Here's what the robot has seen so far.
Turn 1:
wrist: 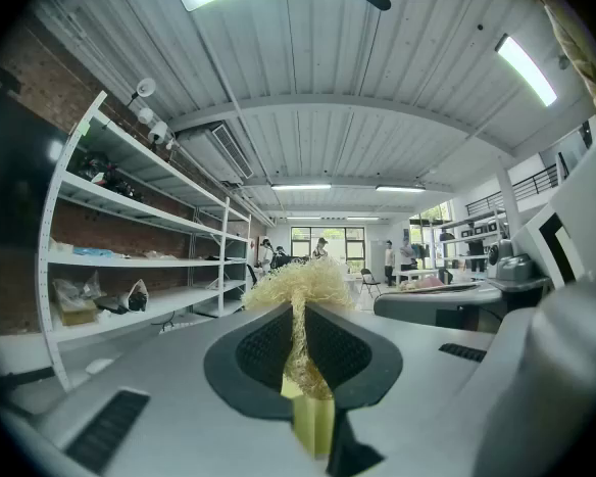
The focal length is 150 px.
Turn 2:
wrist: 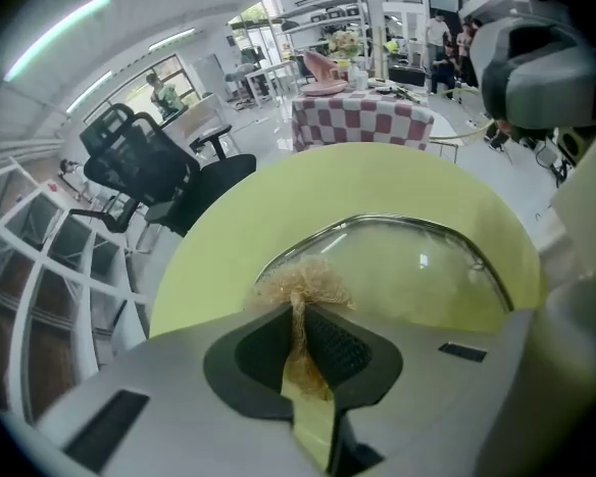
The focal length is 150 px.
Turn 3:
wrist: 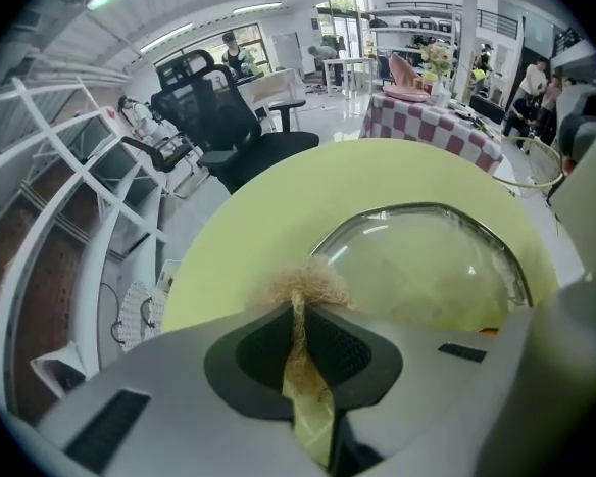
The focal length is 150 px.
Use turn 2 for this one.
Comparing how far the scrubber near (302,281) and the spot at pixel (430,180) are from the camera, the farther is the spot at pixel (430,180).
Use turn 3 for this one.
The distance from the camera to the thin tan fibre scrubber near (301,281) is 11 centimeters.
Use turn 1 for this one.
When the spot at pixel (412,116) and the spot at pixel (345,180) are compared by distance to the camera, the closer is the spot at pixel (412,116).
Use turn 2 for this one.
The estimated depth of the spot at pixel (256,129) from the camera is 216 centimeters.
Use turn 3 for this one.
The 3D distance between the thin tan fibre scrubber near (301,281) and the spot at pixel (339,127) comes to 237 centimeters.
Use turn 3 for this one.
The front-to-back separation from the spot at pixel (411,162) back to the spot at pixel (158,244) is 109 centimeters.
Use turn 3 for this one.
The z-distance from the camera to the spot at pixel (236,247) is 18 centimeters.
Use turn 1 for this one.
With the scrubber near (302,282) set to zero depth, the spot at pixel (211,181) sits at 257 centimeters.
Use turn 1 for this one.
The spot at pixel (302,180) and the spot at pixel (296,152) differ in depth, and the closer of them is the spot at pixel (296,152).
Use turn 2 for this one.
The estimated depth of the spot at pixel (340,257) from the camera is 15 centimeters.
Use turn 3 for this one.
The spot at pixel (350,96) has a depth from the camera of 245 centimeters.
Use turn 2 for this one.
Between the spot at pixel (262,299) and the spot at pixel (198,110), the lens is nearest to the spot at pixel (262,299).
